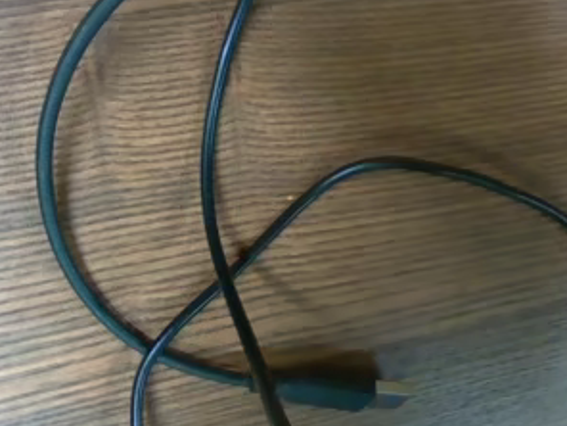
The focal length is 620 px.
Input: What distance separates pixel column 12, row 85 from the camera in m? Digits only.
Output: 0.161
Input: What's the camera depth reading for pixel column 12, row 142 in m? Digits only.
Output: 0.162
Input: In this photo, does pixel column 441, row 260 lie less than 0.08 m from the point the shot was taken from? (yes/no)
Output: no
Input: Estimate depth: pixel column 384, row 307. (in m) Digits only.
Output: 0.194
Input: Give an estimate of the distance between pixel column 441, row 260 and pixel column 359, row 213. (in m) Digits only.
Output: 0.033
Input: What distance separates pixel column 359, row 213 from the camera in m? Digits only.
Output: 0.188
